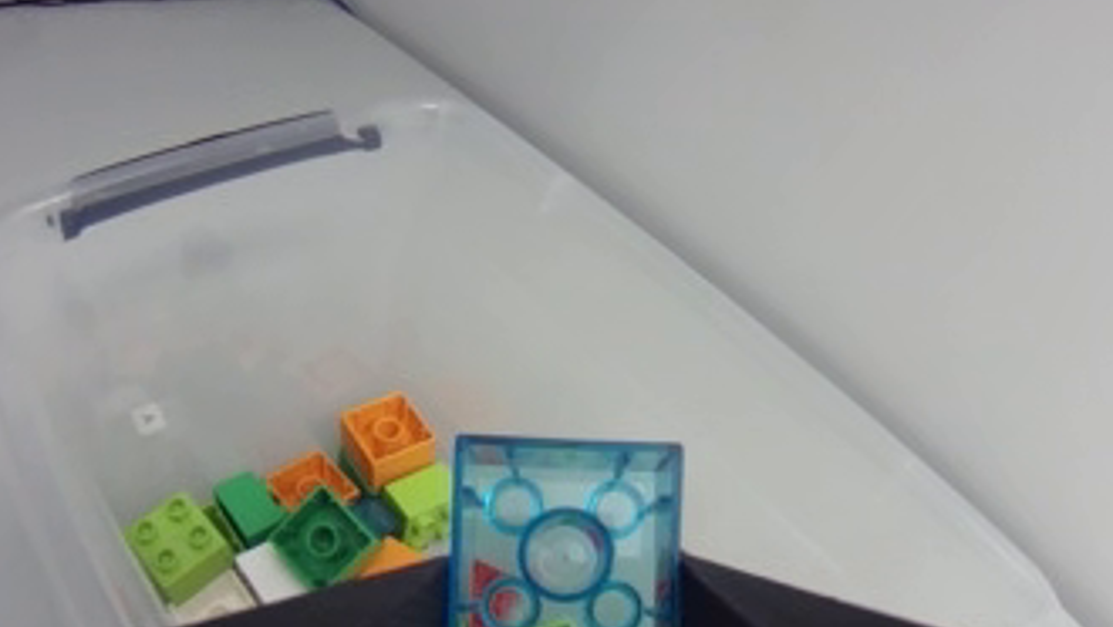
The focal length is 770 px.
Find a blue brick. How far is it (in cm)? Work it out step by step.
Location: (561, 554)
Endpoints: (451, 550), (680, 558)
Size in pixels = √((680 - 451)² + (558 - 550)²) = 229 px
True size ≈ 3.0 cm
Distance = focal length × true size / size in pixels = 770 × 3.0 / 229 = 10.1 cm
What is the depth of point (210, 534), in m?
0.264
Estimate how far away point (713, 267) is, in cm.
55.9
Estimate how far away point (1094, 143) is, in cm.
32.9
